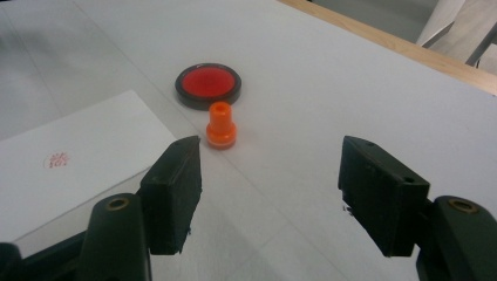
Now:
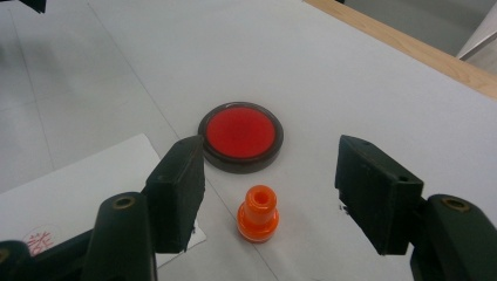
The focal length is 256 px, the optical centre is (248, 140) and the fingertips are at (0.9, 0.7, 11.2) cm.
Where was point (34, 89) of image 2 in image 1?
[36, 65]
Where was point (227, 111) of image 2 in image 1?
[199, 70]
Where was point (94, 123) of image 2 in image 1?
[91, 85]
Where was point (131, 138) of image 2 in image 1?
[123, 93]
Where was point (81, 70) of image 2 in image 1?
[74, 50]
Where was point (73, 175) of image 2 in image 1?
[79, 119]
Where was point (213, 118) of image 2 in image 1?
[187, 75]
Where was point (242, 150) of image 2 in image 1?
[209, 93]
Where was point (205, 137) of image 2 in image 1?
[180, 86]
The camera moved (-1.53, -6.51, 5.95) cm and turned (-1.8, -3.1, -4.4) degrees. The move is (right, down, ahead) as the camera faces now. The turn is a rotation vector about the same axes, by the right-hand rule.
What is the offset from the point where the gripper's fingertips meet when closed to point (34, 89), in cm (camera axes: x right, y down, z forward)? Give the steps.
In image 1: (36, 65)
Lens distortion: small
With the camera's turn undone = (36, 65) rotated by (1.8, 3.1, 4.4) degrees = (63, 44)
Disparity in y = 44 − 89 = -45 px
Pixels from centre = 44 − 140 = -96 px
Depth = (focal length × move down − pixels from centre × move ahead) ÷ disparity = (256 × (-6.51) − (-96) × 5.95) ÷ (-45) = (-1666.56 − (-571.2)) ÷ (-45) = -1095.36 ÷ (-45) = 24.3 cm
Right of the camera ≈ -20.5 cm
Down from the camera ≈ -4.9 cm
Offset = (right, down, depth) − fingertips = (-20.5, -4.9, 24.3) − (0.9, 0.7, 11.2) = (-21.4, -5.6, 13.1) cm
If I closed now, would that point be between the fingertips? no
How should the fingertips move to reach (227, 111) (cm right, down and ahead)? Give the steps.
In image 1: (199, 70)
Lens distortion: small
With the camera's turn undone = (199, 70) rotated by (1.8, 3.1, 4.4) degrees = (219, 59)
Disparity in y = 59 − 111 = -52 px
Pixels from centre = 59 − 140 = -81 px
Depth = (focal length × move down − pixels from centre × move ahead) ÷ disparity = (256 × (-6.51) − (-81) × 5.95) ÷ (-52) = (-1666.56 − (-481.95)) ÷ (-52) = -1184.61 ÷ (-52) = 22.8 cm
Right of the camera = (x − centre x) × depth ÷ focal length = (227 − 248) × 22.8 ÷ 256 = -1.9 cm
Down from the camera = (y − centre y) × depth ÷ focal length = (111 − 140) × 22.8 ÷ 256 = -2.6 cm
Offset = (right, down, depth) − fingertips = (-1.9, -2.6, 22.8) − (0.9, 0.7, 11.2) = (-2.8, -3.3, 11.6) cm
If I closed now, would that point be between the fingertips? no
